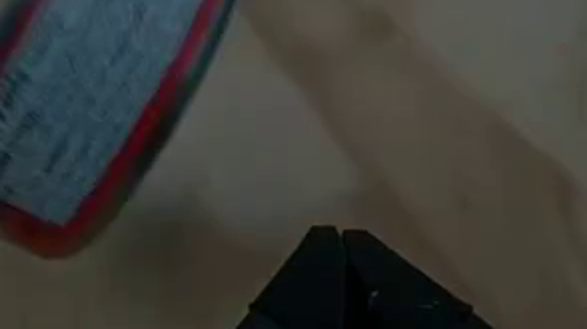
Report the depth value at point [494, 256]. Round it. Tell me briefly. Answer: Point [494, 256] sits about 16 cm away.
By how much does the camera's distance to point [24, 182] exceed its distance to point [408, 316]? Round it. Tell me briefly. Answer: About 5 cm.
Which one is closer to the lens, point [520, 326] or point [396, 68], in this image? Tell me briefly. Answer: That's point [520, 326].
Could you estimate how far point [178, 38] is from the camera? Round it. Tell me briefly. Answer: Estimated at 12 cm.
